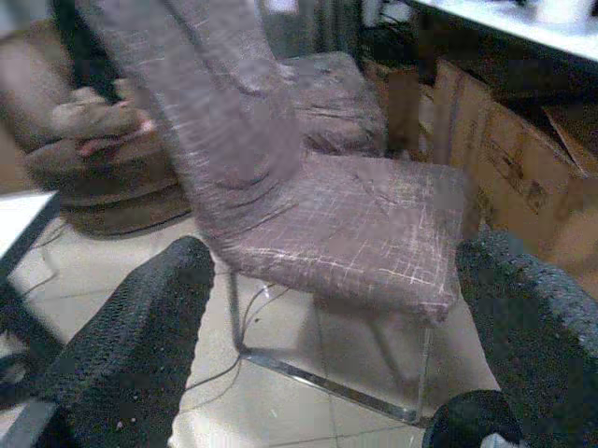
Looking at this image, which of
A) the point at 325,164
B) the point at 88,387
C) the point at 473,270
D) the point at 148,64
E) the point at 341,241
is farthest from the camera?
the point at 325,164

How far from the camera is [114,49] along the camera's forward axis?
20.56 inches

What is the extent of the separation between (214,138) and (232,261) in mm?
229

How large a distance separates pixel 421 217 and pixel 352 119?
43.1cm

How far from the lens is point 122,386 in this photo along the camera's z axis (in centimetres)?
6.0

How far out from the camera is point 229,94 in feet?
2.278

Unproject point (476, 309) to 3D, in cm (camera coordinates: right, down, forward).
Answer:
(4.2, 2.1, 9.1)

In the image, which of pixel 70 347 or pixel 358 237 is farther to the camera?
pixel 358 237

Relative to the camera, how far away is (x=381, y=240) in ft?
2.153

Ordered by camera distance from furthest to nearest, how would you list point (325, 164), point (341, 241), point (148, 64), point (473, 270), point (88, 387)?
point (325, 164)
point (341, 241)
point (148, 64)
point (473, 270)
point (88, 387)

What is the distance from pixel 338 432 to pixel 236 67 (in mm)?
791

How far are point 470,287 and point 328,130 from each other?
0.947 metres

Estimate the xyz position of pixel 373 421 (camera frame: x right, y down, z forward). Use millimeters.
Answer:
(159, 443, 837)

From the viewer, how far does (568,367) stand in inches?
2.39

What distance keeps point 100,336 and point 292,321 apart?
1036 mm

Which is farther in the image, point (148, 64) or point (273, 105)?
point (273, 105)

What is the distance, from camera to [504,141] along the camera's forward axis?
795mm

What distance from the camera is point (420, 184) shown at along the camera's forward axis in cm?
76.6

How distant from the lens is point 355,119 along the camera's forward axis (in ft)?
3.329

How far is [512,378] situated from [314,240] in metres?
0.607

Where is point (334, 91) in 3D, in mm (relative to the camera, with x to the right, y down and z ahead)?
(104, -416, 1191)

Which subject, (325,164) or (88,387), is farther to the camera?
(325,164)

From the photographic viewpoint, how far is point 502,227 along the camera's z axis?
839 mm
